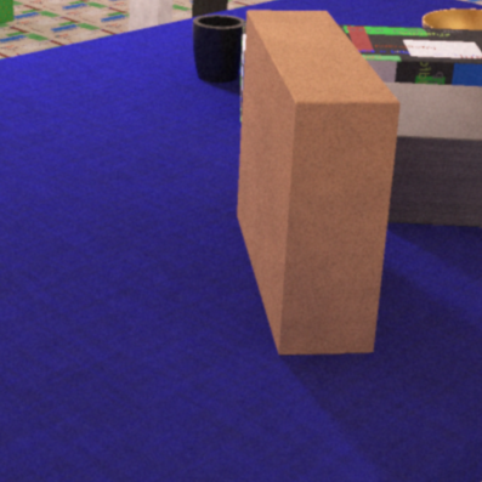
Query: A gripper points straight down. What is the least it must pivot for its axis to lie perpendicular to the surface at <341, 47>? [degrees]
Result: 0 degrees
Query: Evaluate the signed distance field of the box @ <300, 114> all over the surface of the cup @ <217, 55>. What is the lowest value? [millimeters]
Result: 279 mm
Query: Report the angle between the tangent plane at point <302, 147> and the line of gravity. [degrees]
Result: 0 degrees
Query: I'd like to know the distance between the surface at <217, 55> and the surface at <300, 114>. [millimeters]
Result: 463 mm
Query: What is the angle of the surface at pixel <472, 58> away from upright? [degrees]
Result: 88 degrees
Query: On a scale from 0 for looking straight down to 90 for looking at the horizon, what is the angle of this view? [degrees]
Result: 64 degrees
